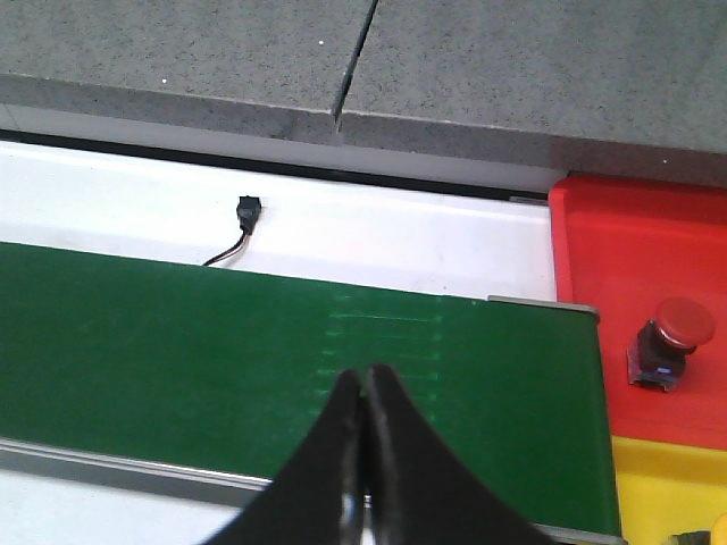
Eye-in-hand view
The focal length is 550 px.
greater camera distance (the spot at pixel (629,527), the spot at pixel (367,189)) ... spot at pixel (367,189)
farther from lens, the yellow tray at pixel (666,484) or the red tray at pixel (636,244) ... red tray
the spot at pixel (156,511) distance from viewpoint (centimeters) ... 37.9
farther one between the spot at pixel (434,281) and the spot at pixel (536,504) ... spot at pixel (434,281)
